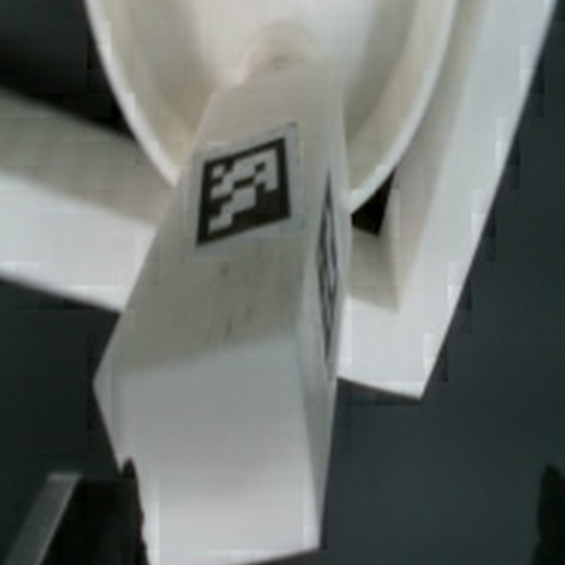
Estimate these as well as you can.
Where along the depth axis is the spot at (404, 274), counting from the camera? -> Roughly 169 mm.
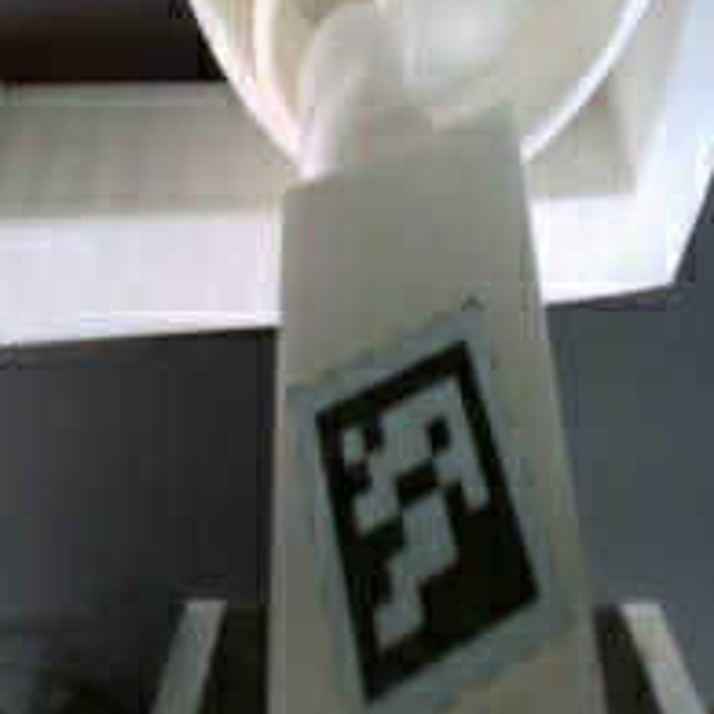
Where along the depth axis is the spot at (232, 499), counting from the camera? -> Roughly 222 mm.
